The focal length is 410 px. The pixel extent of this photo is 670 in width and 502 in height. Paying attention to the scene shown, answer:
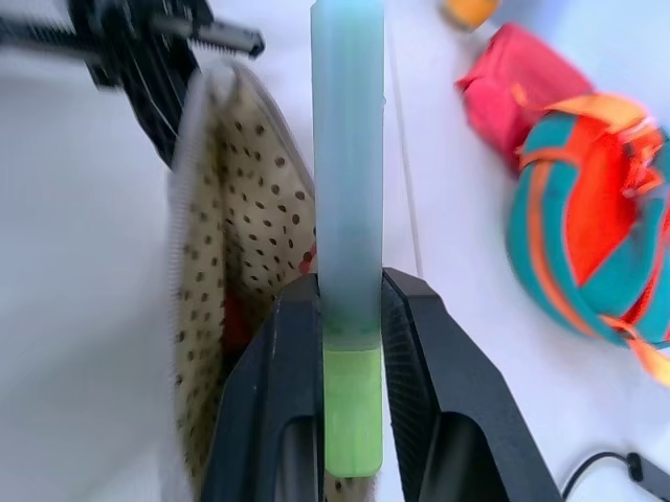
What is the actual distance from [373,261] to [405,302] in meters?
0.02

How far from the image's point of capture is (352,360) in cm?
10.1

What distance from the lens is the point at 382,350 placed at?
0.312 feet

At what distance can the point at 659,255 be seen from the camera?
34.1cm

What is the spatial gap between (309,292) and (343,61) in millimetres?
49

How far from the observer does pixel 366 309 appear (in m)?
0.10

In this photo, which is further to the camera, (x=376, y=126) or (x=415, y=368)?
(x=376, y=126)

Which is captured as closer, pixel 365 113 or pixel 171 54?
pixel 365 113

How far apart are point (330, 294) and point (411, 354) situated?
0.106 feet

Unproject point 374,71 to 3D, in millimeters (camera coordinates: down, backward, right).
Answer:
(-38, -87, 9)

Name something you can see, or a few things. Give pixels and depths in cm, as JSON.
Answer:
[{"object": "light green marker", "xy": [349, 208], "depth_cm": 9.1}]

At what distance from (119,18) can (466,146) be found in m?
0.37

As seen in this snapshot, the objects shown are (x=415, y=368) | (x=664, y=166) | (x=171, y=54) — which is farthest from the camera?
(x=664, y=166)

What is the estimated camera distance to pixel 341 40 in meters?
0.08

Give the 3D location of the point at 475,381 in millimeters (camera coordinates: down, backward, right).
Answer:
(20, -62, 22)

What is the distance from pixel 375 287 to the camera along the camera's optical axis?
9.6cm

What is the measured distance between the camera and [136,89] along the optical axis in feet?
0.56

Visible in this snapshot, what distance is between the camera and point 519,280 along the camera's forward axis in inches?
14.75
